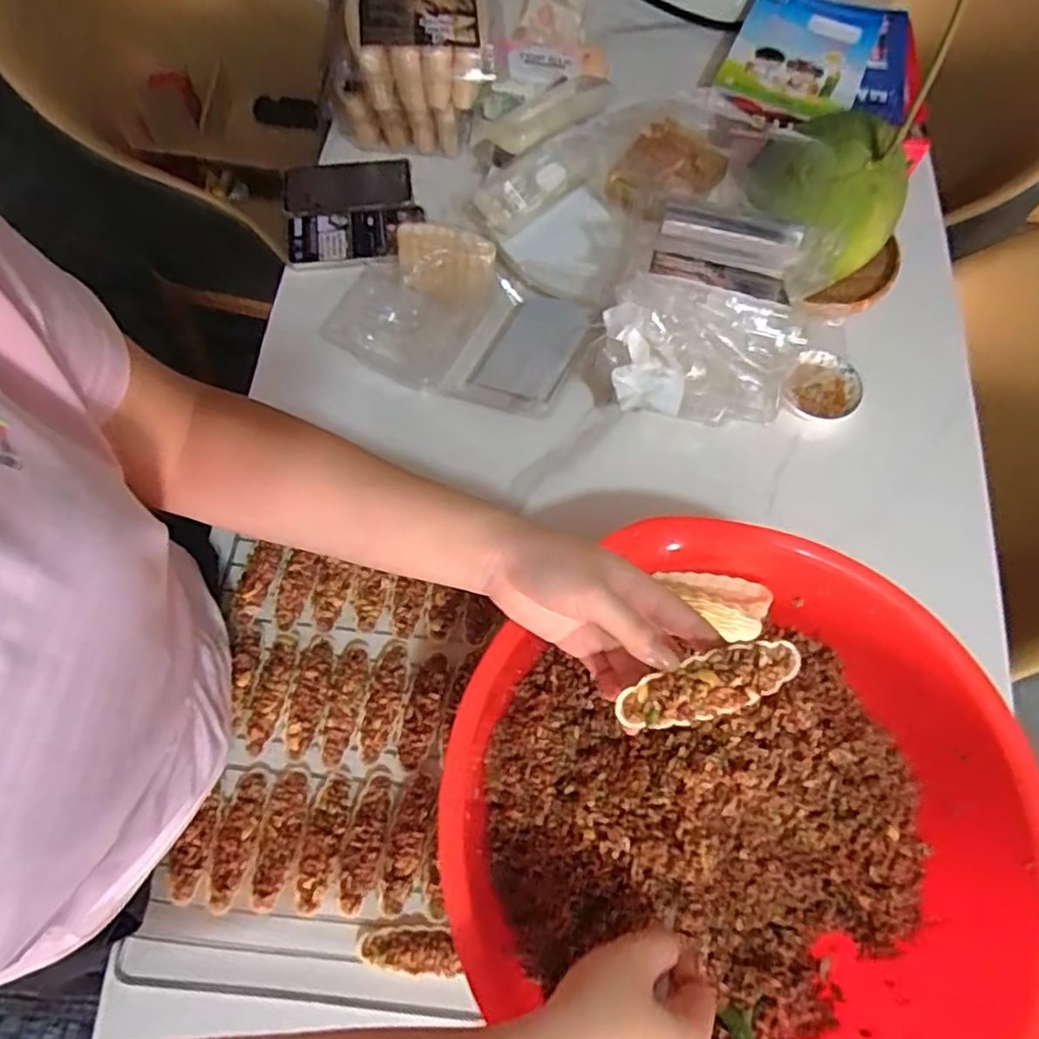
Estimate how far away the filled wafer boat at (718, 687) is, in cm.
36.0
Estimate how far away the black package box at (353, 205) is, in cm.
84.1
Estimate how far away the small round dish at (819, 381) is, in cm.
72.9
